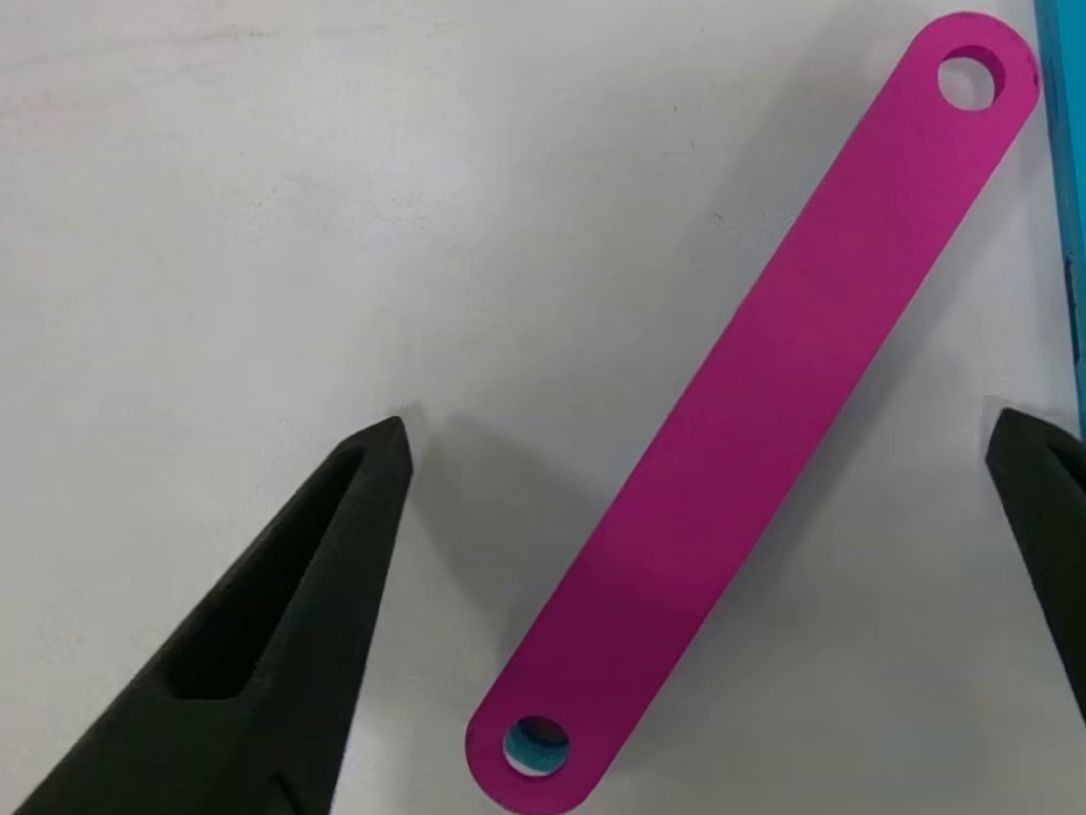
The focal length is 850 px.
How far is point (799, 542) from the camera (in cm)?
13.0
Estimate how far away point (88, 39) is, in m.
0.136
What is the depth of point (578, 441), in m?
0.132
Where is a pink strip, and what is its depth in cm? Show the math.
Pixel: (752, 413)
Endpoints: (695, 376), (812, 453)
Apparent span = sqrt((812 - 695)^2 + (453 - 376)^2) = 140 px
Real span: about 1.9 cm
Depth = focal length * real span / apparent span = 850 * 1.9 / 140 = 11.5 cm
